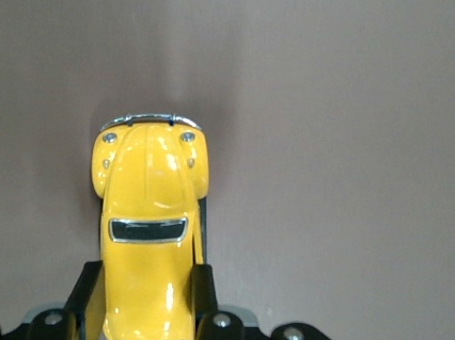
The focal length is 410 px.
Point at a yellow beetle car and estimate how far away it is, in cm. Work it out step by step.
Pixel: (150, 157)
Opposite edges: (100, 239), (204, 239)
Size in pixels = 204 − 100 = 104 px
Actual size ≈ 3.9 cm
Distance from the camera = focal length × actual size ÷ size in pixels = 410 × 3.9 ÷ 104 = 15.4 cm
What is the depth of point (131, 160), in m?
0.150
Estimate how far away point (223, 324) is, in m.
0.115
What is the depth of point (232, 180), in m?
0.183
